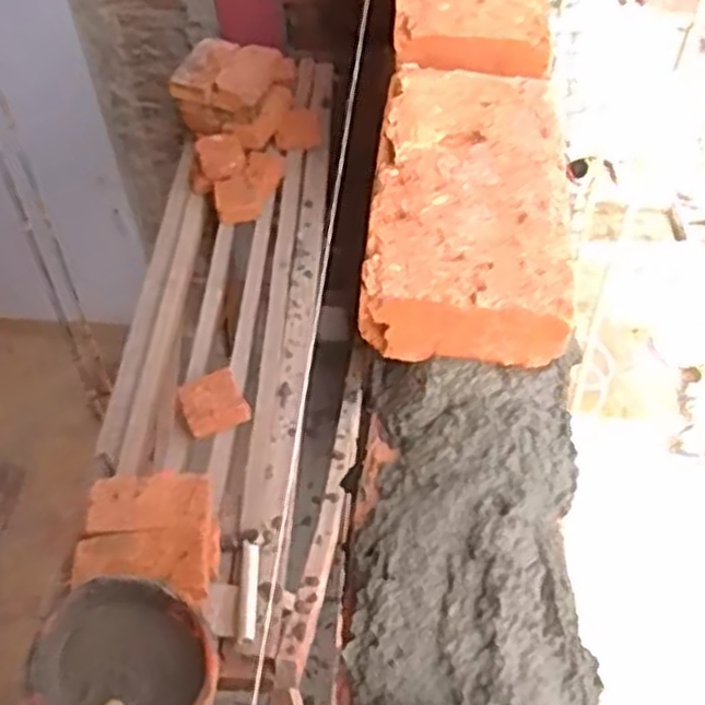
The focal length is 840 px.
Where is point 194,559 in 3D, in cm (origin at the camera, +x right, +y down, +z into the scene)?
(-25.9, 33.7, 137.2)

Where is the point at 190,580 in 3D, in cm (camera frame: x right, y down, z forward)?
(-26.1, 36.9, 135.7)

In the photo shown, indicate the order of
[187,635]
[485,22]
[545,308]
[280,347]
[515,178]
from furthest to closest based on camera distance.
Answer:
[280,347] → [187,635] → [485,22] → [515,178] → [545,308]

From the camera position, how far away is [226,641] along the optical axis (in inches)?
55.95

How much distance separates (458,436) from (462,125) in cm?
19.1

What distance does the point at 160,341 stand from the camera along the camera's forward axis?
1.86m

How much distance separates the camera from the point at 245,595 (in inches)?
58.12

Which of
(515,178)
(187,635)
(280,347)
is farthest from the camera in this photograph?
(280,347)

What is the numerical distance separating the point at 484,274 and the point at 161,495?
45.11 inches

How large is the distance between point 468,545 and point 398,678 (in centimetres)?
6.0

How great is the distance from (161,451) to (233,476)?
6.77 inches

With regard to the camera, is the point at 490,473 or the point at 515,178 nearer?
the point at 490,473

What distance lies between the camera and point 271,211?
7.179 feet

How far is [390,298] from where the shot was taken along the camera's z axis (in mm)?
395

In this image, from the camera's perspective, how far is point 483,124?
48.5cm

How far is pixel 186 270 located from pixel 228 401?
0.47 m

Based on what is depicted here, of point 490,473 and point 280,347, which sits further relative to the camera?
point 280,347

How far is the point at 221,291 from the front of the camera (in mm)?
1985

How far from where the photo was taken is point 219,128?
2.25 metres

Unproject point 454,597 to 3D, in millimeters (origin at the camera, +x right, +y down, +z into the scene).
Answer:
(41, 99, 339)

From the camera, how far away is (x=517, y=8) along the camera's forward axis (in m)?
0.55

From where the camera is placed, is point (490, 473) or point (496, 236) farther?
point (496, 236)

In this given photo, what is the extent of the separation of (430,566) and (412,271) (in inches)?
5.44
